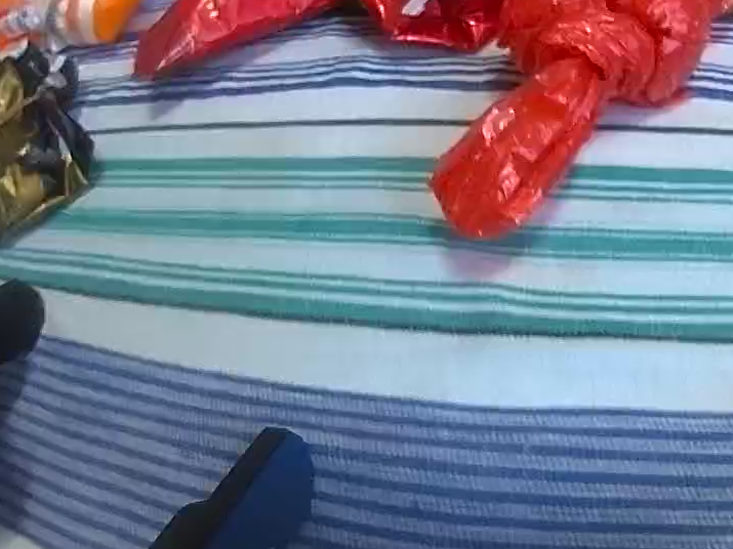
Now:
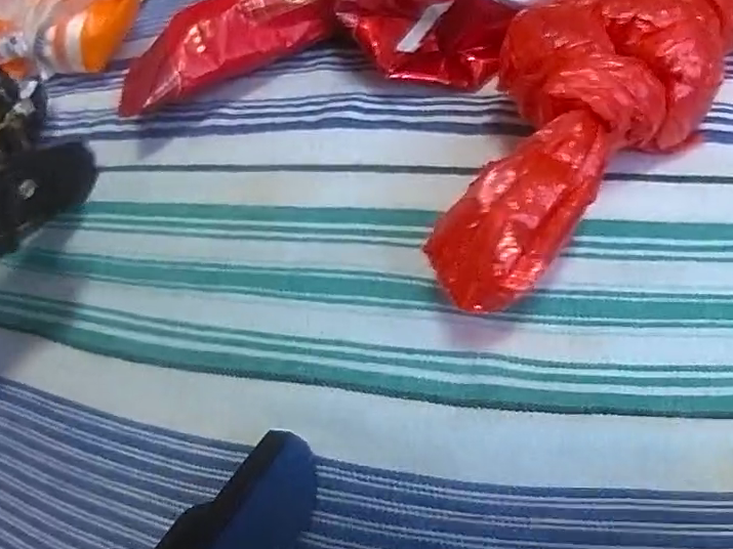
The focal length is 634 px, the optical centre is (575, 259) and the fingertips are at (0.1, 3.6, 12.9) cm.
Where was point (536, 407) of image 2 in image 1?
[533, 332]
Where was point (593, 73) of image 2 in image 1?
[587, 25]
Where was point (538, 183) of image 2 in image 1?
[537, 121]
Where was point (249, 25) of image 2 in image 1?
out of view
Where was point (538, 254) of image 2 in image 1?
[536, 185]
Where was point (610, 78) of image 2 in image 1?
[603, 30]
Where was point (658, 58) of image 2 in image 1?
[648, 15]
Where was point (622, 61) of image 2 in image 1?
[614, 17]
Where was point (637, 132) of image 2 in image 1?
[628, 82]
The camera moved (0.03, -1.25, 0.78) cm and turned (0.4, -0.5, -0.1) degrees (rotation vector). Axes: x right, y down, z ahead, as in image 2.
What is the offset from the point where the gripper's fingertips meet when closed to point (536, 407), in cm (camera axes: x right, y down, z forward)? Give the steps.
Same point in image 1: (533, 332)
Lens distortion: small
Without the rotation = (533, 332) rotated by (-0.4, 0.5, 0.1) degrees = (538, 336)
Disparity in y = 336 − 407 = -71 px
Pixels from centre = 336 − 259 = 77 px
Depth = (focal length × move down − pixels from centre × move ahead) / disparity = (634 × (-1.25) − 77 × 0.78) / (-71) = (-792.5 − 60.06) / (-71) = -852.56 / (-71) = 12.0 cm
Right of the camera = (x − centre x) × depth / focal length = (536 − 575) × 12.0 / 634 = -0.7 cm
Down from the camera = (y − centre y) × depth / focal length = (407 − 259) × 12.0 / 634 = 2.8 cm
From the fingertips = (right, down, depth) − fingertips = (-0.7, 2.8, 12.0) − (0.1, 3.6, 12.9) = (-0.8, -0.8, -0.9) cm
Between the fingers? yes
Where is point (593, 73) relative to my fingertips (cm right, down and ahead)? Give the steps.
Same point in image 1: (587, 25)
Lens distortion: too large to triangulate
Depth by eye ≈ 12.7 cm
Right of the camera ≈ 0.4 cm
Down from the camera ≈ -3.9 cm
From the fingertips = (right, down, depth) − fingertips = (0.4, -3.9, 12.7) − (0.1, 3.6, 12.9) = (0.3, -7.5, -0.2) cm
Between the fingers? no
